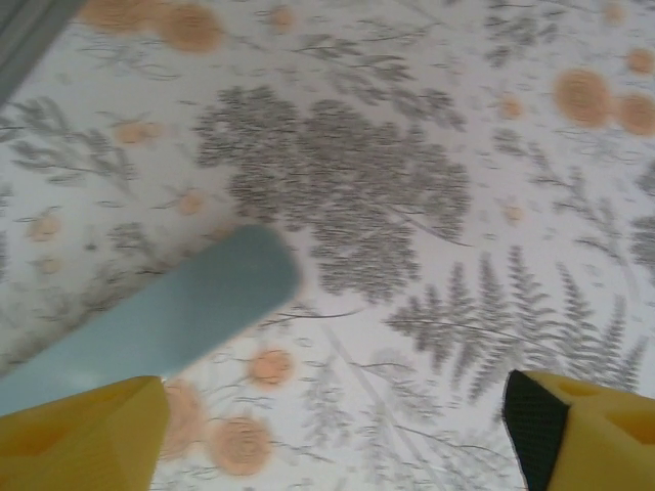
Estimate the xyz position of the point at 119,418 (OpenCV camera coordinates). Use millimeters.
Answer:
(-40, 32, 74)

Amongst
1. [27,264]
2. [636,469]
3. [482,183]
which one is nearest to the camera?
[636,469]

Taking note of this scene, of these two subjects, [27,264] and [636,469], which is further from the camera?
[27,264]

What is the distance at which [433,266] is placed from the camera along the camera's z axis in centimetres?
22.0

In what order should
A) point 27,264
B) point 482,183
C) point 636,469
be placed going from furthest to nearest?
point 482,183
point 27,264
point 636,469

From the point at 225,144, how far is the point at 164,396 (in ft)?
0.49

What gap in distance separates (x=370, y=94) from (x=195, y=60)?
0.10 metres

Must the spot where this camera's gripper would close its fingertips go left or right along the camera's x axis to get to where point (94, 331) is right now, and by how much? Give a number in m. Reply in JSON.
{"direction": "left", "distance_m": 0.087}

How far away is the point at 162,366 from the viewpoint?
142 mm

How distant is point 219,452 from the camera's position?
0.19 m

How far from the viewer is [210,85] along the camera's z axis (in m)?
0.21

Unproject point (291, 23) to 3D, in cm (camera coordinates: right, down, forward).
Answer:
(-2.3, -12.8, 22.7)

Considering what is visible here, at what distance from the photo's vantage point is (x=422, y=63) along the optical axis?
237mm

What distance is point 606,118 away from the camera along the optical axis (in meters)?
0.25

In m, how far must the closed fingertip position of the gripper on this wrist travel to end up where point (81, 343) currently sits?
0.10

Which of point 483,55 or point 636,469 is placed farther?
point 483,55

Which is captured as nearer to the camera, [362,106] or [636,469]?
[636,469]

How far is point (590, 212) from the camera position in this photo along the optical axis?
241mm

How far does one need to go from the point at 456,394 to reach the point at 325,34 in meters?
0.21

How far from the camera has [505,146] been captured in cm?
23.8

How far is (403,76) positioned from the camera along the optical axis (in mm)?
234

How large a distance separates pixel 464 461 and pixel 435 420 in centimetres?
2.6

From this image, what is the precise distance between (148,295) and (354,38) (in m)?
0.18

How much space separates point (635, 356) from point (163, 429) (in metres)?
0.26

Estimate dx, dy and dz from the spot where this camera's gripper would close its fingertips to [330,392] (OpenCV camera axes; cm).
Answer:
(-0.2, 4.0, 10.9)

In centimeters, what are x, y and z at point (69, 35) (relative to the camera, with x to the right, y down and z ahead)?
(-13.7, -11.1, 20.7)

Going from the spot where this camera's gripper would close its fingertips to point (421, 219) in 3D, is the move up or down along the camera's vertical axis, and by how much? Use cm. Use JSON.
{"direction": "up", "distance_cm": 4.9}
